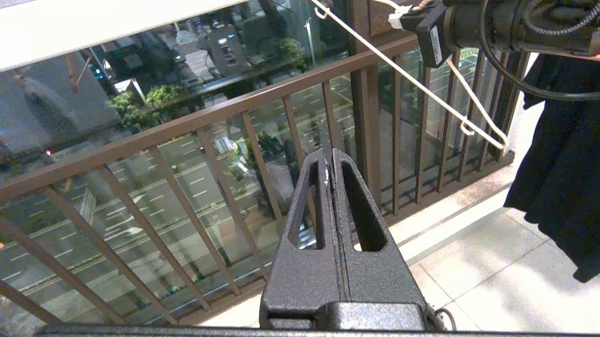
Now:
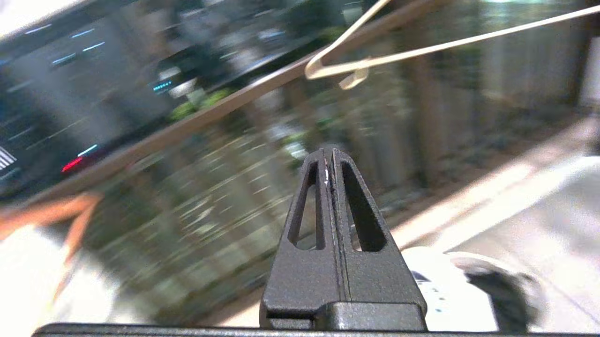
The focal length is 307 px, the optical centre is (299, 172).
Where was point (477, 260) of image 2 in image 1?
hidden
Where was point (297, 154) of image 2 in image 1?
[241, 169]
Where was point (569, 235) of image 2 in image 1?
[483, 269]
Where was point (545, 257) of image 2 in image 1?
[462, 288]
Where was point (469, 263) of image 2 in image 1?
hidden
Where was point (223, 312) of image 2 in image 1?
out of view
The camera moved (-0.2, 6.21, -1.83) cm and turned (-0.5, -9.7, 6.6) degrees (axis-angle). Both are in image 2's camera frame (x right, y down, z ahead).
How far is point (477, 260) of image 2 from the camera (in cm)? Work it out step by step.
Same point in image 1: hidden, so can't triangulate
Depth by eye ~ 97.4 cm
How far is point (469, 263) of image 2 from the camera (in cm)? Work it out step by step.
Same point in image 1: hidden, so can't triangulate
Depth by eye ~ 98.2 cm
